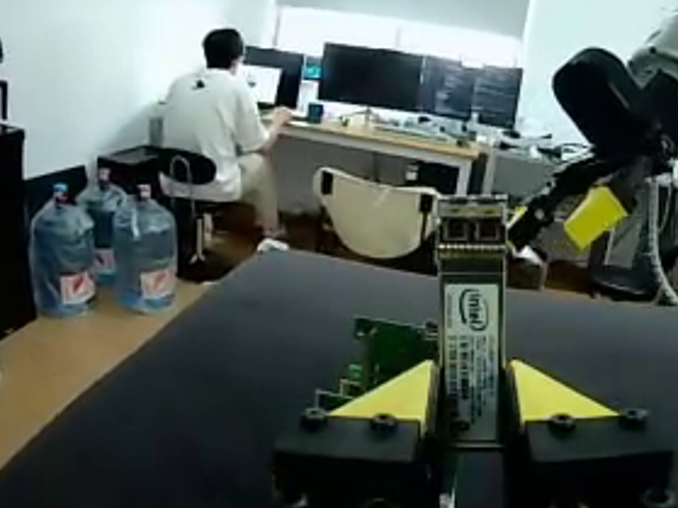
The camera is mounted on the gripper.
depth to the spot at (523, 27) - 2632mm.
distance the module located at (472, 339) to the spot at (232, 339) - 452mm.
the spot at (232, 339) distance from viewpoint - 533mm.
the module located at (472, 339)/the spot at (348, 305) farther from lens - The spot at (348, 305).
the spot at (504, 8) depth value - 2636mm.
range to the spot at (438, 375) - 115mm.
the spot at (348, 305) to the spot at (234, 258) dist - 1950mm.
